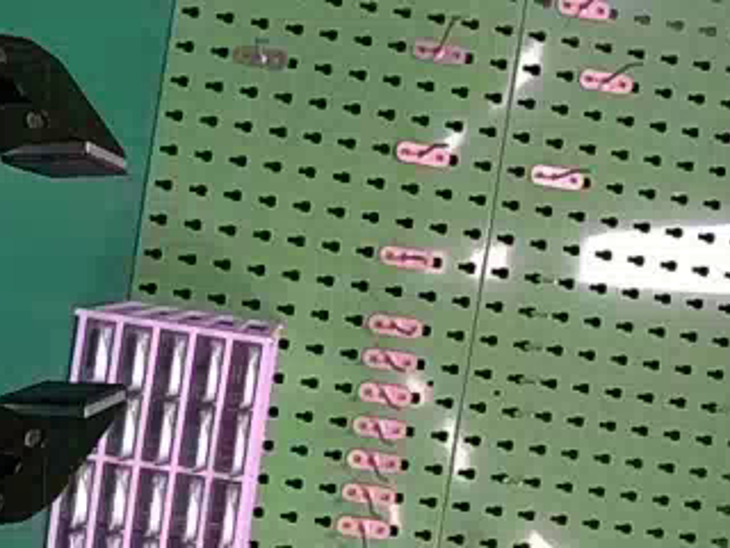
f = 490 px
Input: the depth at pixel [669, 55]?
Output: 0.753 meters
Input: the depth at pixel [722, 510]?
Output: 0.794 meters
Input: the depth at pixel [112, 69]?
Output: 0.655 meters
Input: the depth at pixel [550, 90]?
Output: 0.737 meters
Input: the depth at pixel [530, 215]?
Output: 0.736 meters
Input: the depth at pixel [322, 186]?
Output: 0.706 meters
